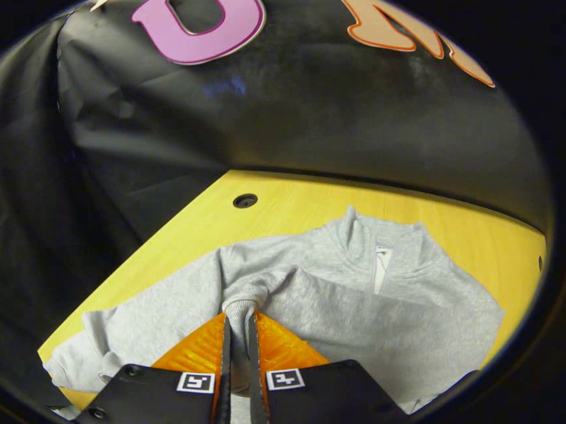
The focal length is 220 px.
ok so pixel [132, 173] and the black booth wall near [340, 127], which one is further away from the camera in this shot

pixel [132, 173]

What's the distance to the grey sweatshirt near [380, 311] from the camera position, in centimetres?

19.1

what is distance of the yellow wooden table near [300, 206] to the camera
In centimetres, please.

41.5

Please tell me the depth of pixel [251, 187] as seen from the camera. In centimetres, please.

49.3

please estimate depth for pixel [110, 206]
In centimetres, please.

52.9

Compute the depth of pixel [360, 268] in camera coordinates. In centimetres, please.

26.5

Which one is less deep in the scene, pixel [332, 259] or pixel [369, 161]?

pixel [332, 259]

